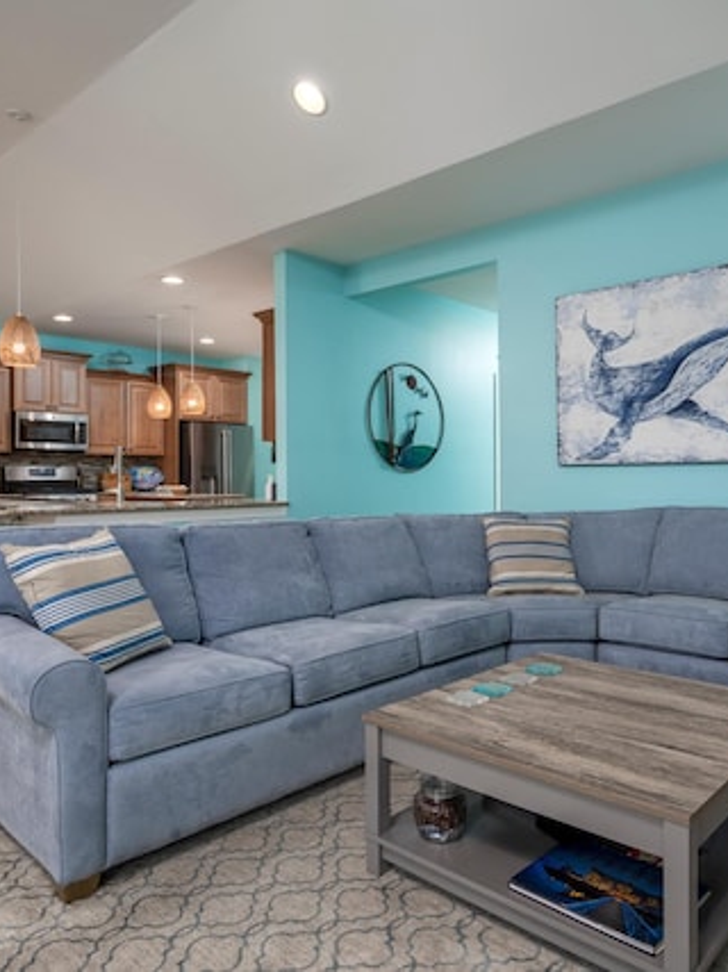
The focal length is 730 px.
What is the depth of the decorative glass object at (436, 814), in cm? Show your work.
Opposite edges: (438, 778), (438, 844)
Real size ~ 17.1 cm
Size in the image = 844 - 778 = 66 px
Distance from the camera = focal length * real size / size in the image = 730 * 17.1 / 66 = 189.1 cm
